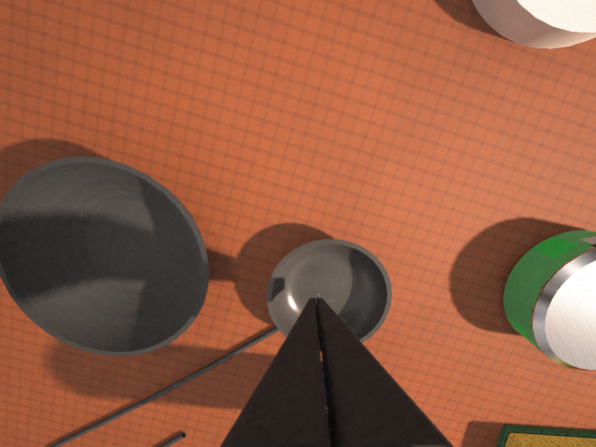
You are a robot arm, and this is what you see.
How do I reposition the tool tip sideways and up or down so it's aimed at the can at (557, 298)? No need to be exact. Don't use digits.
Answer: Fourteen centimetres right; one centimetre up.
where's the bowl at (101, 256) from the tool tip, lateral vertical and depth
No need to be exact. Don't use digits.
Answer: Fourteen centimetres left; two centimetres up; two centimetres forward.
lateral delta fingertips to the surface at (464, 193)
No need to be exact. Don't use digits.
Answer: Ten centimetres right.
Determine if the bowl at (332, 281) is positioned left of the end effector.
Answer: No.
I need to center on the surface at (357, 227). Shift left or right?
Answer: Right.
